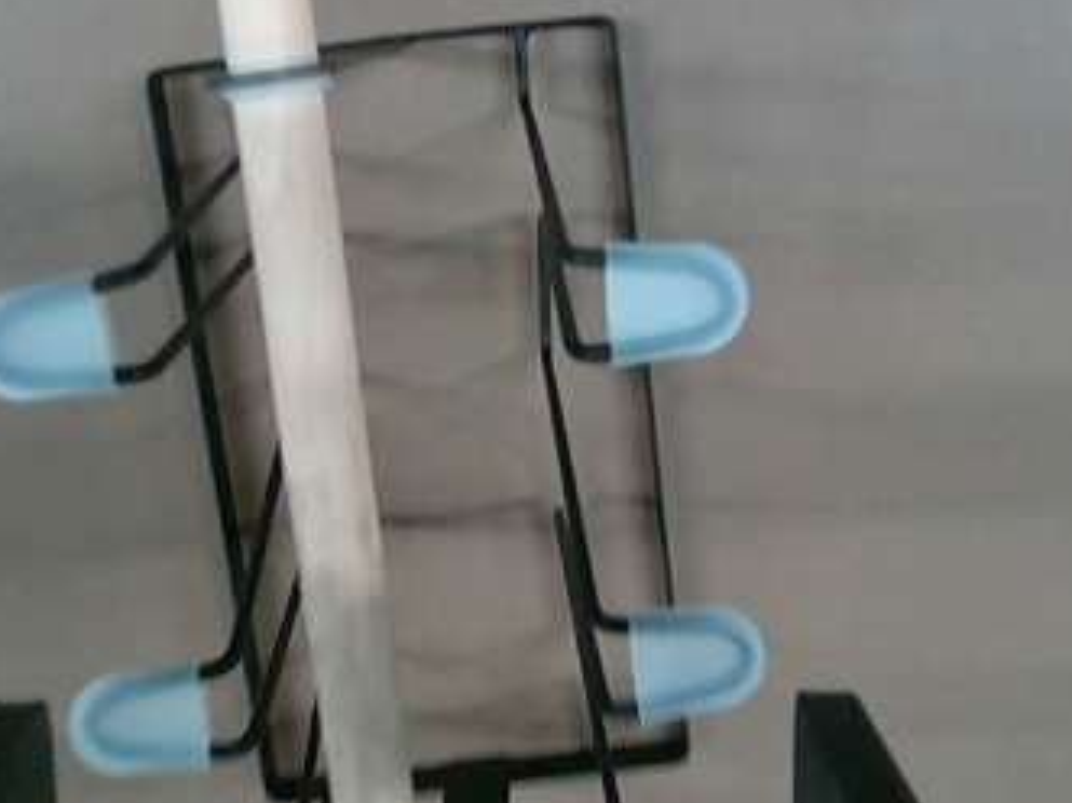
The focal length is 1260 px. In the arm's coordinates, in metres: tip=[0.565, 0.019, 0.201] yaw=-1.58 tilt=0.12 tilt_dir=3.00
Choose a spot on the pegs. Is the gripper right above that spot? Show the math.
Pegs: at (668, 309)
Where the gripper would land: (484, 318)
Error right in the picture ~ 0.038 m
Error up in the picture ~ 0.039 m
Picture right, in the arm's axes = (cos(yaw), sin(yaw)) = (cos(-1.58), sin(-1.58)) = (-0.009, -1.000)
Picture up, in the arm's axes = (-sin(yaw), cos(yaw)) = (1.000, -0.009)
Move = error right * picture right + error up * picture up = 0.038 * (-0.009, -1.000) + 0.039 * (1.000, -0.009) = (0.039, -0.038) m
Goal = tip + move = (0.565, 0.019) + (0.039, -0.038) = (0.604, -0.019) m
Distance to move = sqrt(0.039**2 + (-0.038)**2) = 0.054 m
Lined up (within 0.02 m)? 0.054 >= 0.02, so no
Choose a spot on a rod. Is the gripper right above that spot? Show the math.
Rod: at (312, 429)
Where the gripper would land: (484, 318)
Error right in the picture ~ -0.019 m
Error up in the picture ~ 0.029 m (as if seen from straight overhead; perspective puts the point's pixel below the landing spot)
Picture right, in the arm's axes = (cos(yaw), sin(yaw)) = (cos(-1.58), sin(-1.58)) = (-0.009, -1.000)
Picture up, in the arm's axes = (-sin(yaw), cos(yaw)) = (1.000, -0.009)
Move = error right * picture right + error up * picture up = -0.019 * (-0.009, -1.000) + 0.029 * (1.000, -0.009) = (0.029, 0.019) m
Goal = tip + move = (0.565, 0.019) + (0.029, 0.019) = (0.594, 0.038) m
Distance to move = sqrt(0.029**2 + 0.019**2) = 0.035 m
Lined up (within 0.02 m)? 0.035 >= 0.02, so no
